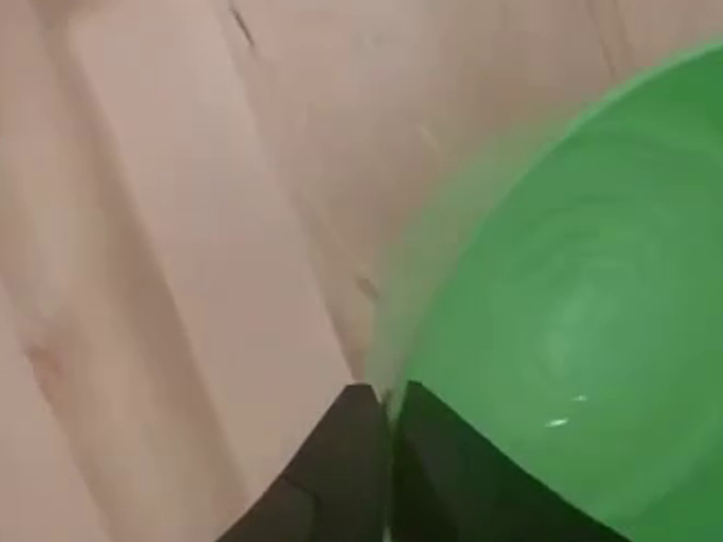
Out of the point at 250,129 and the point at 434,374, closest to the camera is the point at 434,374.
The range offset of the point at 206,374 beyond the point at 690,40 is 29 mm.
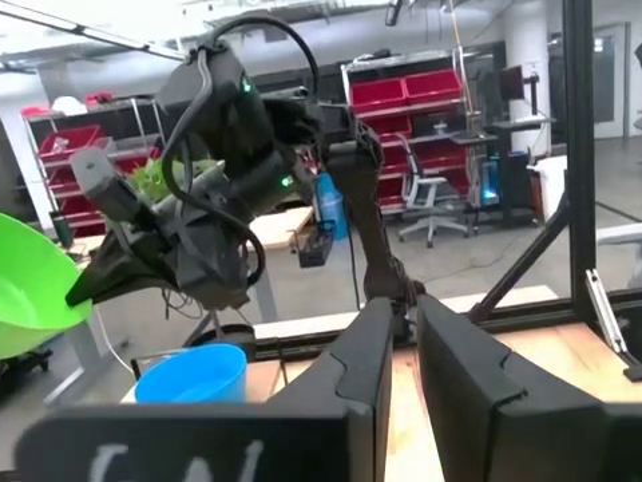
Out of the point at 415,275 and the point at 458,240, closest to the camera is the point at 415,275.
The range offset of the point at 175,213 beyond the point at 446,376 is 275 mm.
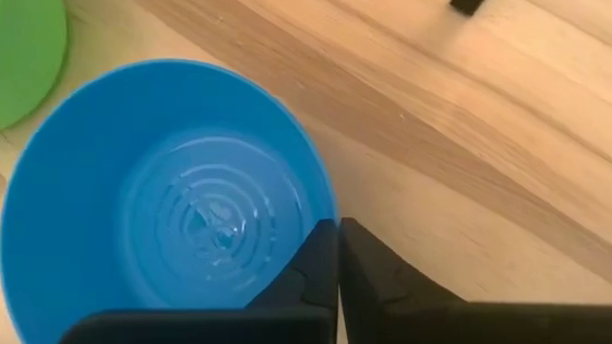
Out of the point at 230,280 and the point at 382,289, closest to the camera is the point at 382,289.
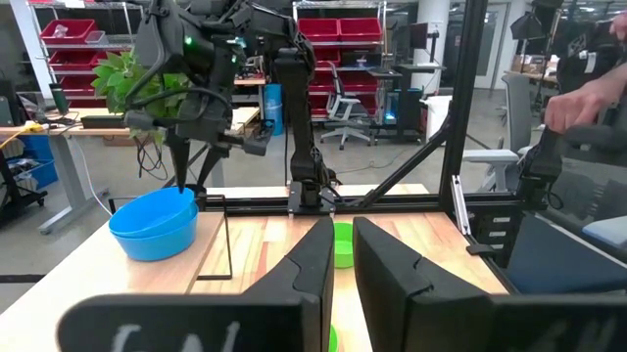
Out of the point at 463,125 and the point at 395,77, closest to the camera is the point at 463,125.
